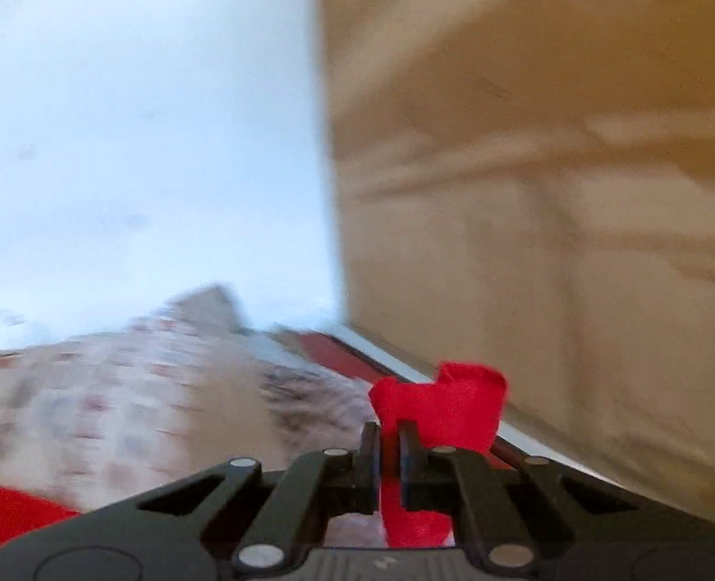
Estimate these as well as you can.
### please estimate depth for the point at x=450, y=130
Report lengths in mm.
653

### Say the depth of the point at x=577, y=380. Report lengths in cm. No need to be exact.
47

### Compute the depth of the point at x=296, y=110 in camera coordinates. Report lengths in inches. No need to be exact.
49

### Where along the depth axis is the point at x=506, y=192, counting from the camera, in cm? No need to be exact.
55

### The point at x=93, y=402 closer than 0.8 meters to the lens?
yes

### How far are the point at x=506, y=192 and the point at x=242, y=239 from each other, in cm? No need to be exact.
87

